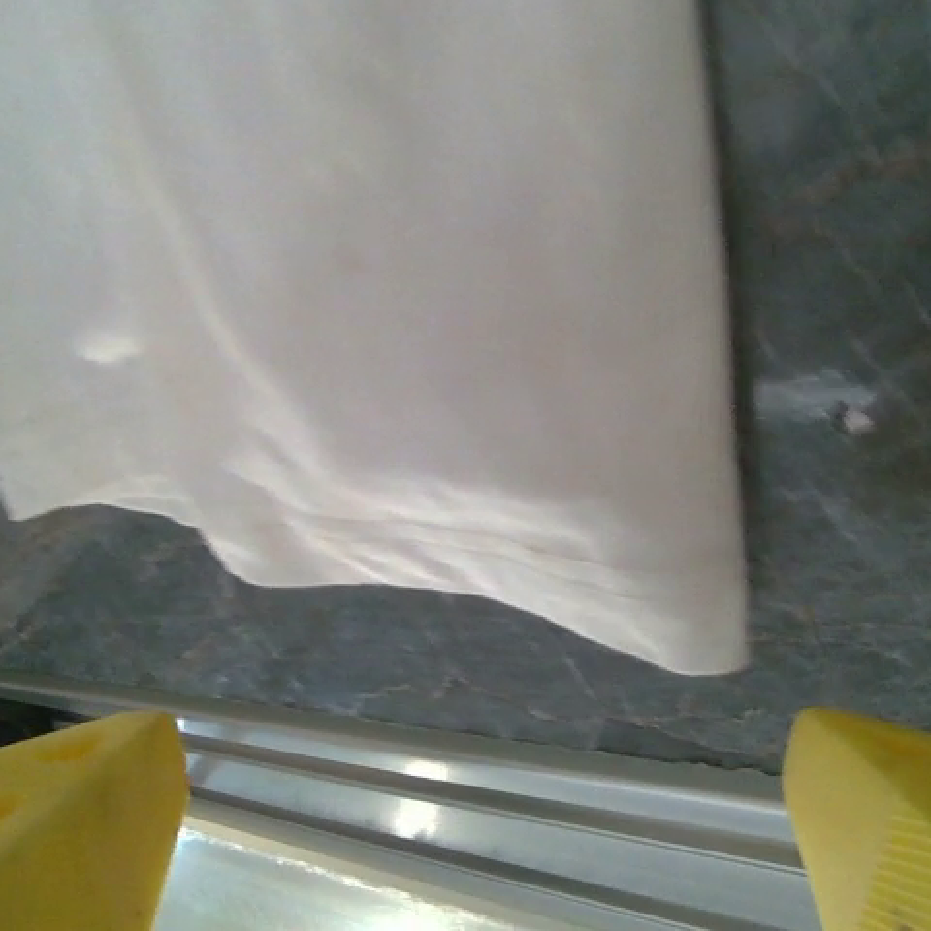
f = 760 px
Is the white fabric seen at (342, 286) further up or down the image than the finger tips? up
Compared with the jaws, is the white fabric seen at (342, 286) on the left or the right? left
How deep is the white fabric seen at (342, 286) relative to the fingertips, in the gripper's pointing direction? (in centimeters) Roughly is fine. 7
